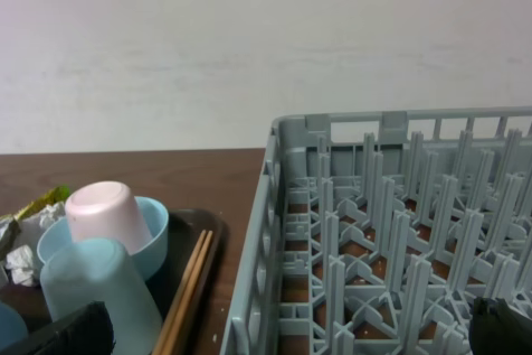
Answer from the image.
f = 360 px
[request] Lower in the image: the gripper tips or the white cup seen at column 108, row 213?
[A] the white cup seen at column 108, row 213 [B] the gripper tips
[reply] B
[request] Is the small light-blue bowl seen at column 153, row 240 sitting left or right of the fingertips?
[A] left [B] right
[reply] A
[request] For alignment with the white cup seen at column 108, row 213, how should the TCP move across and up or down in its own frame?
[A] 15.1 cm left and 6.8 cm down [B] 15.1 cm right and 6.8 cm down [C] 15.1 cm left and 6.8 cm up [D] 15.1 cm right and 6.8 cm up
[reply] A
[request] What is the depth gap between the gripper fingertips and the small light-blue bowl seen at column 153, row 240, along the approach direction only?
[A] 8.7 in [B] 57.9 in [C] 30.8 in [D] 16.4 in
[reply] A
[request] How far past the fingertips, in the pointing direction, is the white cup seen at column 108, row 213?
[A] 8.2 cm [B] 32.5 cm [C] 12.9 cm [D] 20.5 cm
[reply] D
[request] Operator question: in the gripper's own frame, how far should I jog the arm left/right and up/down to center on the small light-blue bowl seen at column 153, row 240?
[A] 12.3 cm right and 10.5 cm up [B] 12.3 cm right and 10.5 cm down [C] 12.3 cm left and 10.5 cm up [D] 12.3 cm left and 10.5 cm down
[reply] D
